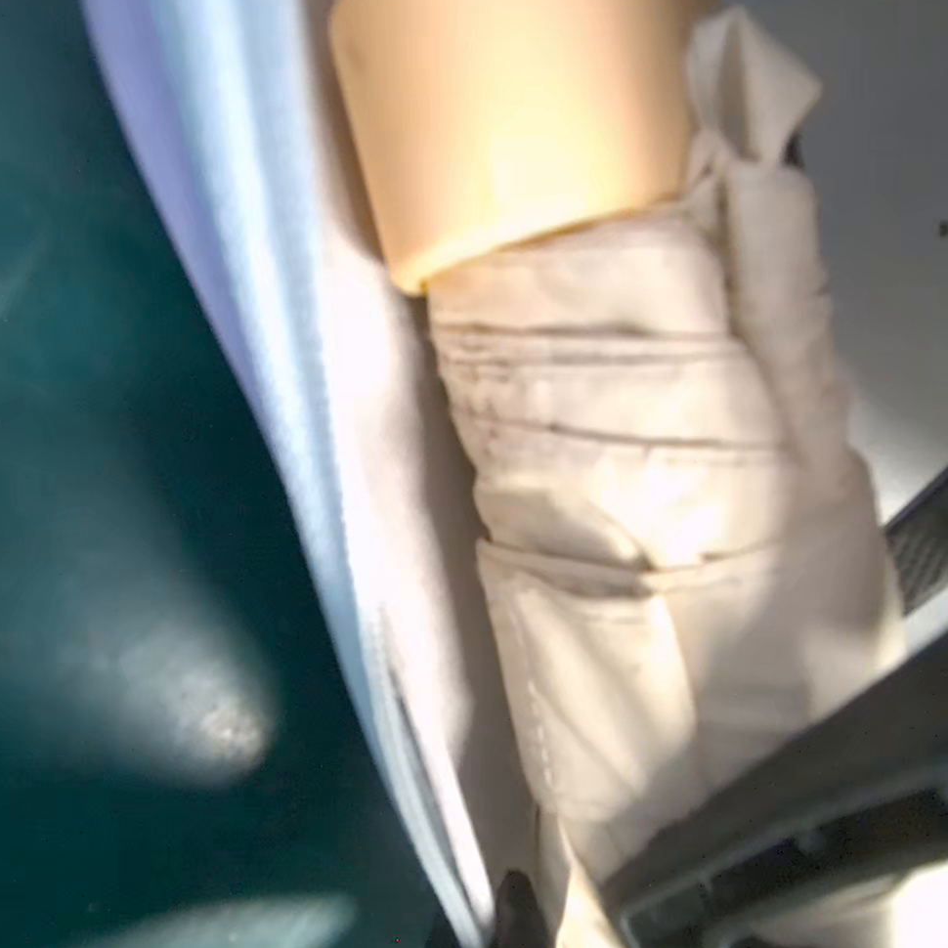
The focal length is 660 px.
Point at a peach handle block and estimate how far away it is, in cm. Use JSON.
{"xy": [510, 21], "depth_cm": 4.9}
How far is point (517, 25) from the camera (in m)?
0.049
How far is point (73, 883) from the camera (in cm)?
6.4
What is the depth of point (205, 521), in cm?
6.5
